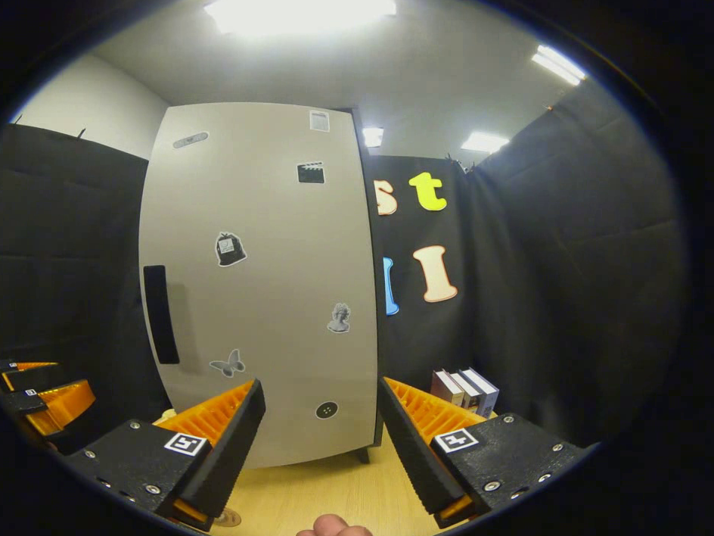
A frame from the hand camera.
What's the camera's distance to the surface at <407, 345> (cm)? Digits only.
88.3
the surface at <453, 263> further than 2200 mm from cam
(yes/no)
No
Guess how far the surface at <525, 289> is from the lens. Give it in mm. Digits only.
801
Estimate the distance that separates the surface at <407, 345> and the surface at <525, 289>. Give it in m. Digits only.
0.550
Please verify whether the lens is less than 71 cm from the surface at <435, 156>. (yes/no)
No
